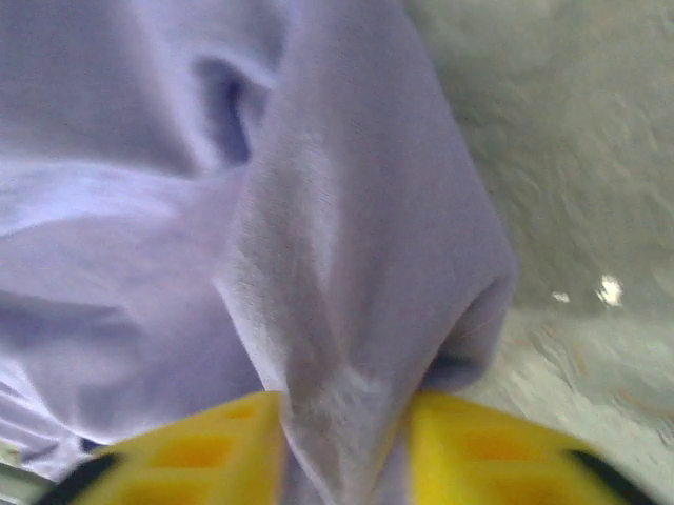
Q1. What's the camera depth reading for pixel (135, 97)? [millimetres] Digits only.
A1. 118

Q2. Can you estimate how far pixel (77, 308) is from pixel (516, 350)? [millimetres] Digits only.
A2. 163

Q3. How do pixel (344, 226) and pixel (167, 363) compare, which is closer to the camera?
A3. pixel (344, 226)

Q4. Which is the more distant of pixel (480, 222) and pixel (516, 350)?
A4. pixel (516, 350)

Q5. how much further is pixel (77, 308) than pixel (253, 24) from the cam
[millimetres] Digits only.
A5. 67

Q6. Taking depth into account, what's the distance between pixel (253, 24) and pixel (480, 222)? [millimetres] Digits only.
A6. 71

